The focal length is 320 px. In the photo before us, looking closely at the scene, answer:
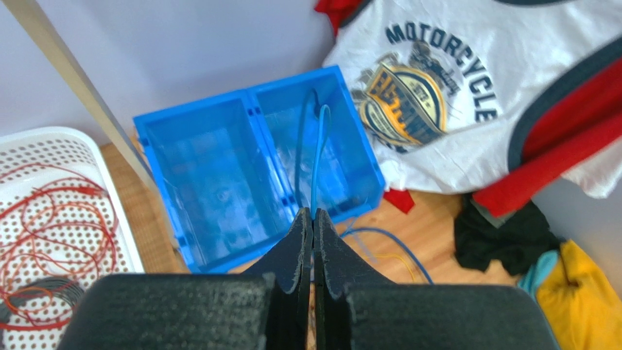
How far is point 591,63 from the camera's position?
33.7 centimetres

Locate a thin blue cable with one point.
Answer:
(315, 168)

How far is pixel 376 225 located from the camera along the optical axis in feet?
1.88

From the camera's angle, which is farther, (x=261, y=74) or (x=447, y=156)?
(x=261, y=74)

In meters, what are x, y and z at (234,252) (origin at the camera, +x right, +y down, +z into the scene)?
(-0.130, 0.119, 0.505)

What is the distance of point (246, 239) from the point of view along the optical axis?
51.6cm

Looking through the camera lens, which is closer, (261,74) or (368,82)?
(368,82)

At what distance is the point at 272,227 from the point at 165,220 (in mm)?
172

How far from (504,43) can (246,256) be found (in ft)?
1.46

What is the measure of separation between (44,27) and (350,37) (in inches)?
16.24

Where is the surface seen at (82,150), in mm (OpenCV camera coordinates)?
(-367, -43, 491)

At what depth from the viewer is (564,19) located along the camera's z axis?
0.33 meters

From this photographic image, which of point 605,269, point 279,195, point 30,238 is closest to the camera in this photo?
point 279,195

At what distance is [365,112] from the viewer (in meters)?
0.52

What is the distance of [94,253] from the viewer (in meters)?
0.47

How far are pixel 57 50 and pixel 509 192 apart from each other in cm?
55.0

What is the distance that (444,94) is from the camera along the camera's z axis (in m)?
0.46

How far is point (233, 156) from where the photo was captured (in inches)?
21.06
